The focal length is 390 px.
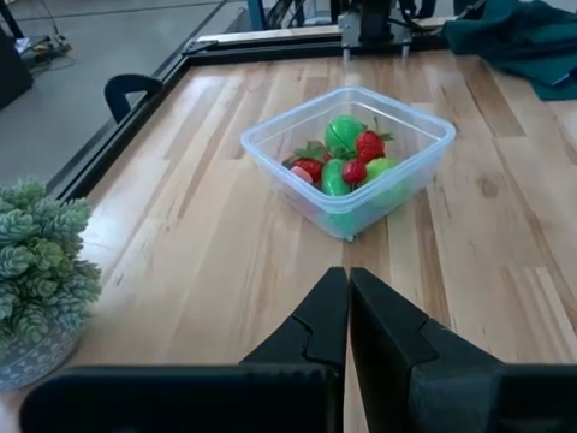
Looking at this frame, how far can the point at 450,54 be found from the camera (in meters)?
0.662

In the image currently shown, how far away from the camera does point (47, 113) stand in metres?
2.904

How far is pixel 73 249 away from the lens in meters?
0.302

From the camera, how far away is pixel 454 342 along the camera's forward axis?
63 millimetres

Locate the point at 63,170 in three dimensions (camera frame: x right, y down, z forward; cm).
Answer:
(-126.8, -26.1, 229.0)

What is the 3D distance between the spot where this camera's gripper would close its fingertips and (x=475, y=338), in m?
0.232

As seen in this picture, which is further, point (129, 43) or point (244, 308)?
point (129, 43)

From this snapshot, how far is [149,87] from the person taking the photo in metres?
0.667

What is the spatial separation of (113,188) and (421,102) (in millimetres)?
434

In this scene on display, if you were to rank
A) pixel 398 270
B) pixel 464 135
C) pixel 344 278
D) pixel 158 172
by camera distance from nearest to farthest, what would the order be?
pixel 344 278 < pixel 398 270 < pixel 464 135 < pixel 158 172

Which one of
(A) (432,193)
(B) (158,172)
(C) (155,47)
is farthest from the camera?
(C) (155,47)

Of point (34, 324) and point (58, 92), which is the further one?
point (58, 92)

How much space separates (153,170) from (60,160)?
7.230 ft

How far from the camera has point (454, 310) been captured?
309 mm

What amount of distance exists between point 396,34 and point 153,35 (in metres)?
3.884

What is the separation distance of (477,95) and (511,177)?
19.3cm

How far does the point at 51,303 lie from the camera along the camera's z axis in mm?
285

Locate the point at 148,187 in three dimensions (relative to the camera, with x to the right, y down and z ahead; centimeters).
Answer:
(-17.3, -3.6, 49.8)

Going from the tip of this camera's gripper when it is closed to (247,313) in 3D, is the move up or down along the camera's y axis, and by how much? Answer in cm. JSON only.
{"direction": "down", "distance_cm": 6.5}

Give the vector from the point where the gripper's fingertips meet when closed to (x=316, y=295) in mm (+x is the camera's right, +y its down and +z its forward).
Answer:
(-12, -3, -23)

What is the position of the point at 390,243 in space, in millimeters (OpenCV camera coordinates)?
(97, 26, 365)

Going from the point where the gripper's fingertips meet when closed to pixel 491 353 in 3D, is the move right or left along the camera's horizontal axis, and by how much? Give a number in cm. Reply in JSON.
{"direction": "right", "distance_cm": 13.4}

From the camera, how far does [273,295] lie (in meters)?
0.353

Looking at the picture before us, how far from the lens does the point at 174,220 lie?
446mm

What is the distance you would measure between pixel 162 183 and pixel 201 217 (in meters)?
0.092

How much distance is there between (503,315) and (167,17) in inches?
192.03
